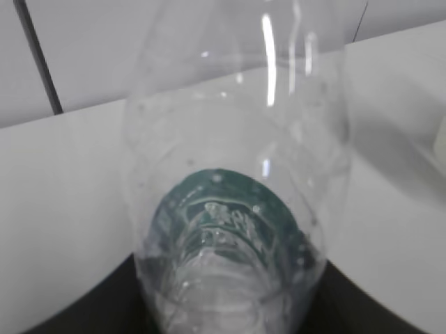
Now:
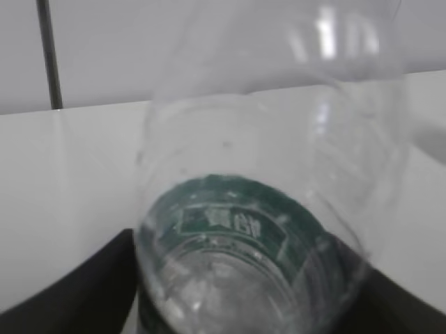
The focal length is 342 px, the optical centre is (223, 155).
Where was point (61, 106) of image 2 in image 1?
[61, 110]
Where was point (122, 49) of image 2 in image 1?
[107, 57]
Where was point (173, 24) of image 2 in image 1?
[150, 27]
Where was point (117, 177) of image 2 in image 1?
[113, 180]
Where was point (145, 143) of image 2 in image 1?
[135, 143]
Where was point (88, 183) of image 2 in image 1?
[91, 187]
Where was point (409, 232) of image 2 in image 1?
[350, 211]
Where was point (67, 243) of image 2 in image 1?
[79, 242]
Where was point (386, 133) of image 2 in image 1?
[354, 109]
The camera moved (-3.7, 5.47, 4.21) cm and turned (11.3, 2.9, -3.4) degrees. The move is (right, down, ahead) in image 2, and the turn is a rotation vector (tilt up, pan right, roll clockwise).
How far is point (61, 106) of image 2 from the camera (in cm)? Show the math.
Match in image 1: (61, 110)
Lens distortion: small
Without the rotation = (61, 110) rotated by (-11.3, -2.9, 3.4) degrees = (42, 167)
Parallax in y = 167 - 106 = 61 px
Pixels from centre = 167 - 155 = 12 px
Depth = (focal length × move down - pixels from centre × move ahead) / parallax = (342 × 5.47 - 12 × 4.21) / 61 = (1870.74 - 50.52) / 61 = 1820.22 / 61 = 29.8 cm
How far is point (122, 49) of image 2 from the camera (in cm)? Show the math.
Match in image 1: (107, 57)
Lens distortion: small
Without the rotation = (107, 57) rotated by (-11.3, -2.9, 3.4) degrees = (96, 119)
Parallax in y = 119 - 49 = 70 px
Pixels from centre = 119 - 155 = -36 px
Depth = (focal length × move down - pixels from centre × move ahead) / parallax = (342 × 5.47 - (-36) × 4.21) / 70 = (1870.74 - (-151.56)) / 70 = 2022.3 / 70 = 28.9 cm
